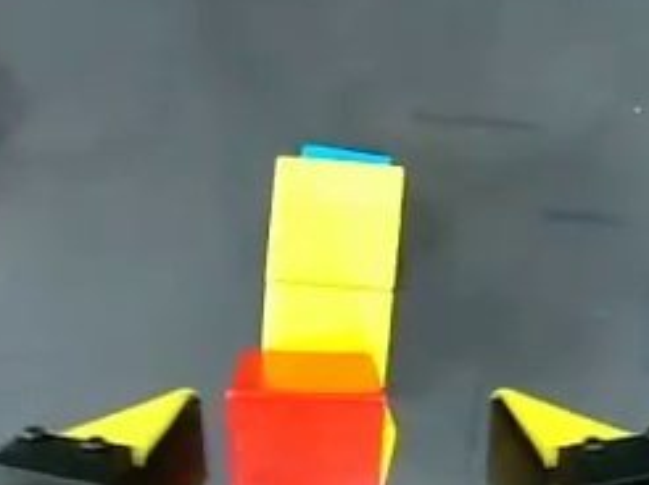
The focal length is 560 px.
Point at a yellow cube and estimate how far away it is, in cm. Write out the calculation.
Position in the image: (333, 238)
Edge pixels: (272, 219), (398, 229)
Apparent size = sqrt((398 - 272)^2 + (229 - 219)^2) = 126 px
Real size: about 3.0 cm
Depth = focal length * real size / apparent size = 560 * 3.0 / 126 = 13.3 cm
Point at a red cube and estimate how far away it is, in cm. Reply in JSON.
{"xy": [304, 415], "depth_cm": 9.7}
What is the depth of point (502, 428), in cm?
9.8
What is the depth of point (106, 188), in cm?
21.0
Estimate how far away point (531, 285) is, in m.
0.222
